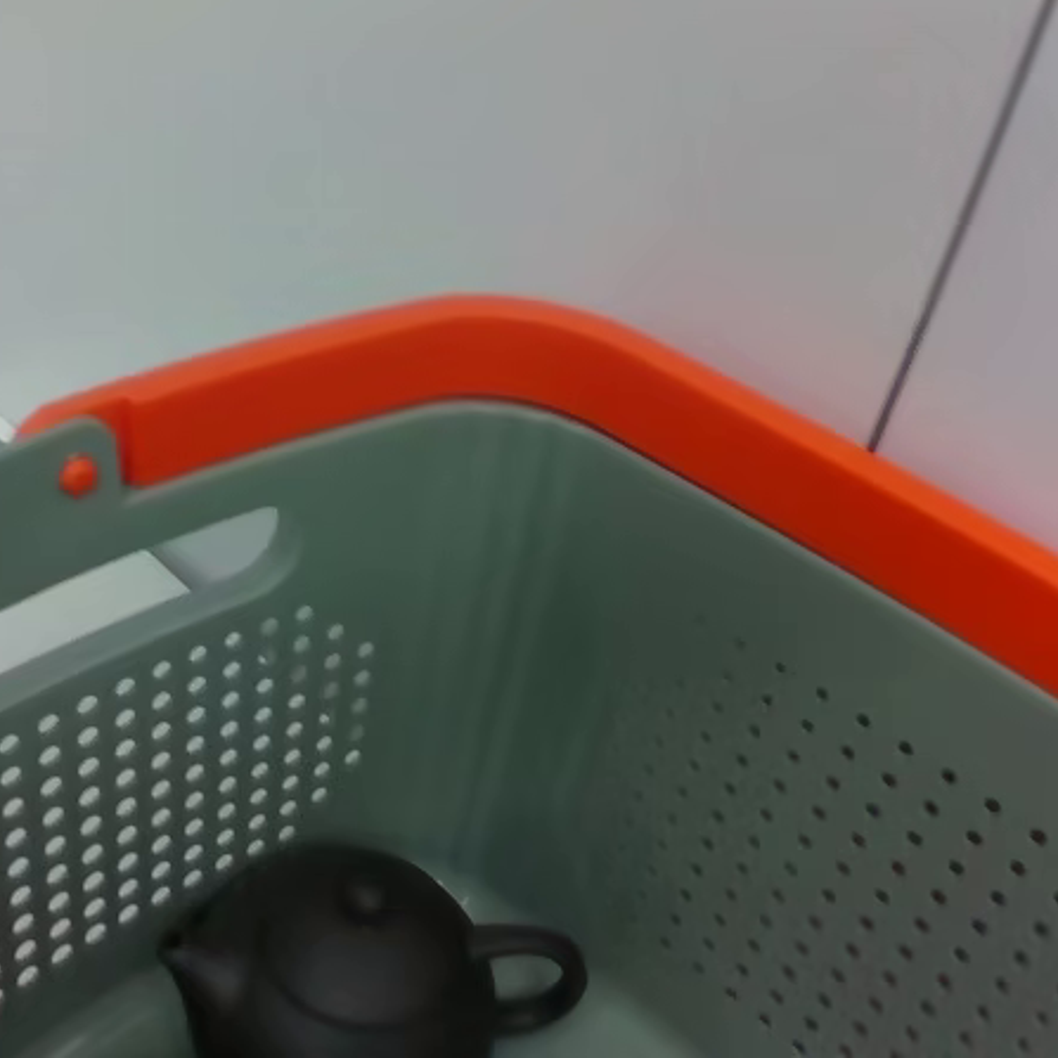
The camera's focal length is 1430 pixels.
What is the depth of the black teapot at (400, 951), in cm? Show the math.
True size ≈ 11.1 cm
Endpoints: (162, 951), (578, 951)
Size in the image = 578 - 162 = 416 px
Depth = focal length × true size / size in the image = 1430 × 11.1 / 416 = 38.2 cm
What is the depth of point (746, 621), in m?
0.324
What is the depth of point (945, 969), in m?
0.321
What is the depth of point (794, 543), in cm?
30.8
